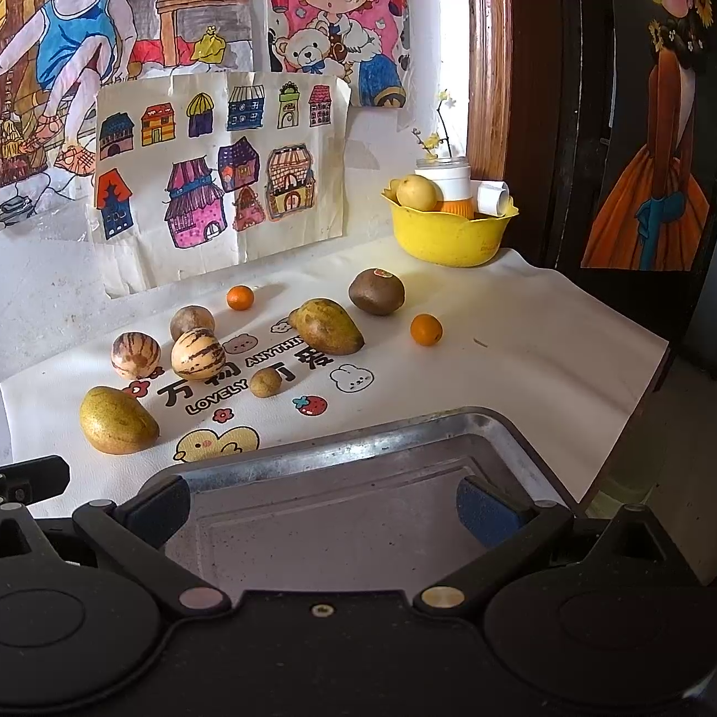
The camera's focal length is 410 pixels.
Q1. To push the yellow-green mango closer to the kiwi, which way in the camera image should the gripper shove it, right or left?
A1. Right.

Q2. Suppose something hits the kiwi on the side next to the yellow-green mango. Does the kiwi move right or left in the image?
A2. Right.

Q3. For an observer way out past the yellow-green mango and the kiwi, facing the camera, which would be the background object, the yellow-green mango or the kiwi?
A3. The yellow-green mango.

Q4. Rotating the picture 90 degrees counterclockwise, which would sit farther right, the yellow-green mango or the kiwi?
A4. The yellow-green mango.

